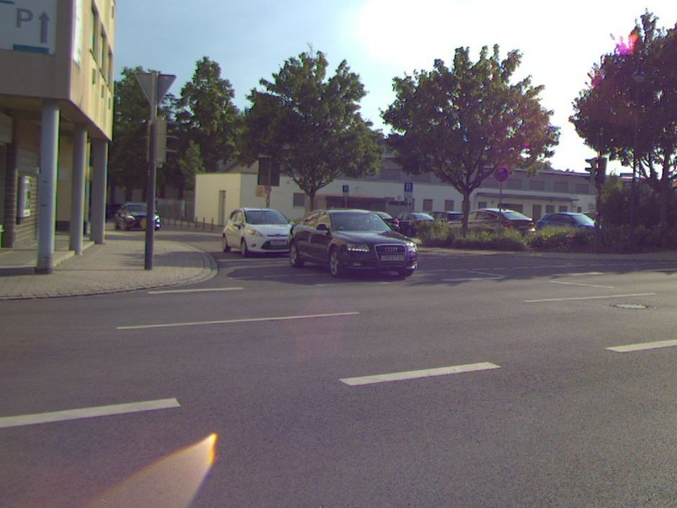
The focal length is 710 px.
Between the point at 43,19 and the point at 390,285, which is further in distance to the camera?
the point at 43,19

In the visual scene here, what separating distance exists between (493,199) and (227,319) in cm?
5075

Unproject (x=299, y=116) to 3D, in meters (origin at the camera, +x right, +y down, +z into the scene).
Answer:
(-1.91, -6.82, 37.14)

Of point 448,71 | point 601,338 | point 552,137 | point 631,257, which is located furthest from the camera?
point 552,137

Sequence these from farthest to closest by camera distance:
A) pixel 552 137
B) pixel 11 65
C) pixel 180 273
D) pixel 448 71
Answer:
pixel 552 137 → pixel 448 71 → pixel 180 273 → pixel 11 65

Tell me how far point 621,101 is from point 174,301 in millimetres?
21948

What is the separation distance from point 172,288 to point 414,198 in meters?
43.2

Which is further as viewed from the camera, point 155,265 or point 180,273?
point 155,265

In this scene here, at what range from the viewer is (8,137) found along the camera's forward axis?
18.8m

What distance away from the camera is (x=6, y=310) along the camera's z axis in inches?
403

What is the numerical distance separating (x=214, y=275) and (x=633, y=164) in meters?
20.7

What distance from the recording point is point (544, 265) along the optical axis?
1710cm

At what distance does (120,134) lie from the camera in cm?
7402

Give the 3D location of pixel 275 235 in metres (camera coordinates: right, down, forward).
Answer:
(-1.77, -0.54, 21.54)

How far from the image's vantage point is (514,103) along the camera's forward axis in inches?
1040

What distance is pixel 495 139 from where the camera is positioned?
25976 mm

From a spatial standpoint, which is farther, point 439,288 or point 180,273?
point 180,273

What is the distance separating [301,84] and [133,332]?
1170 inches

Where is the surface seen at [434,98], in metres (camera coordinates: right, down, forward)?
(3.57, -5.54, 25.85)

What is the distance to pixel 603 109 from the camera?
25952 millimetres

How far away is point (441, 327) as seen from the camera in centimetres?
852

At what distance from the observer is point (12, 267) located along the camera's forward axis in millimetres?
13928

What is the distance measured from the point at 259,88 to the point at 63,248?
21311mm
